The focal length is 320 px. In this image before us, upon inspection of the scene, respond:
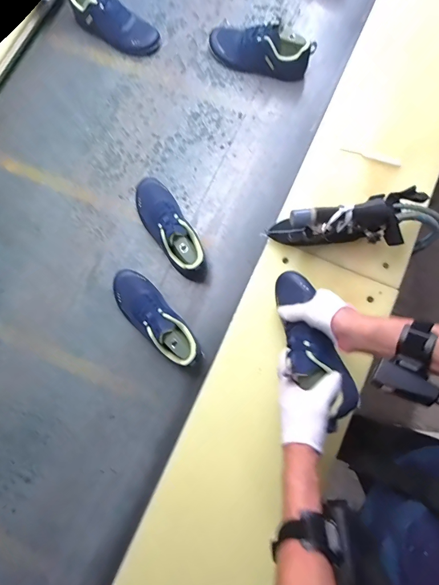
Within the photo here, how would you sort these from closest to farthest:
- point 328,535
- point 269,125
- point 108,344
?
1. point 328,535
2. point 108,344
3. point 269,125

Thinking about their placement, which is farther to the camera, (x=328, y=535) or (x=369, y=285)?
(x=369, y=285)

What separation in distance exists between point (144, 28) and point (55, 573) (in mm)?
1206

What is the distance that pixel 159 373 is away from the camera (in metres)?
0.679

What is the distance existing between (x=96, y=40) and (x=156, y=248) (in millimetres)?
598

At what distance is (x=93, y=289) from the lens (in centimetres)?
70.7

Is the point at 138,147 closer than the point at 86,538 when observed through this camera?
No

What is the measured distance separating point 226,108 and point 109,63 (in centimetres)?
33.9

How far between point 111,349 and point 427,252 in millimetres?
1349

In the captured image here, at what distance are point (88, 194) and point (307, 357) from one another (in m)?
0.606

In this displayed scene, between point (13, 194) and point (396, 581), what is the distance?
96.9 cm

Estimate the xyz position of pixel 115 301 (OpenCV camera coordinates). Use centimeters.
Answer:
(-22.7, 2.0, 70.4)

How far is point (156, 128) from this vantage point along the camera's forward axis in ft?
2.531

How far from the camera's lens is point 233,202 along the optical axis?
733 mm

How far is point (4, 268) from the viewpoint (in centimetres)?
73.1

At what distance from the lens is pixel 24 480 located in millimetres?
645

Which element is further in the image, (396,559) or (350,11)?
(350,11)

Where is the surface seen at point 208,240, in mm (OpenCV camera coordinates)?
(-23, -117, 714)

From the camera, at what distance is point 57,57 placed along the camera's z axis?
0.813 m

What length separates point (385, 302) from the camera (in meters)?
0.620

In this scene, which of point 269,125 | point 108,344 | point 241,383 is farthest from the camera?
point 269,125

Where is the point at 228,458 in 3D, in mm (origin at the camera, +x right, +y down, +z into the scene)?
(17, 306, 609)

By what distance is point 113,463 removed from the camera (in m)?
0.644
